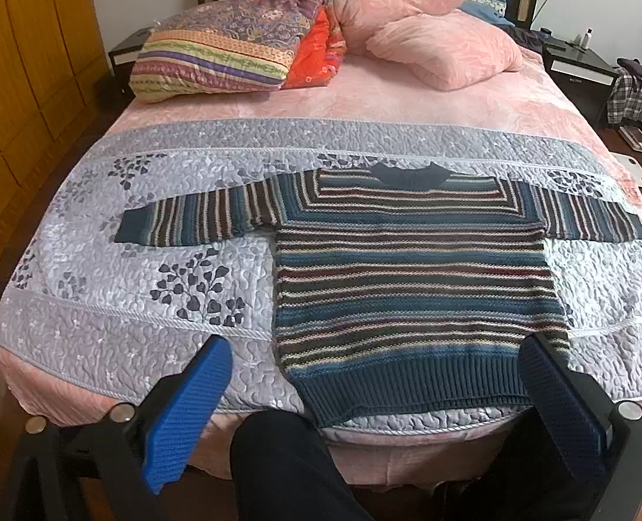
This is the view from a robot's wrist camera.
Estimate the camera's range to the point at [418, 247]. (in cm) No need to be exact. approximately 65 cm
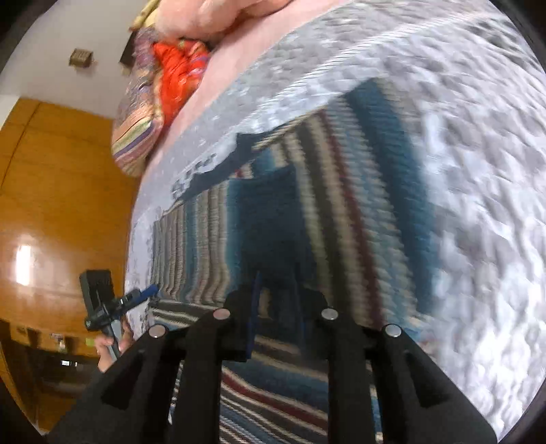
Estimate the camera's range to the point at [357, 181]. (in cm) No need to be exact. approximately 13 cm
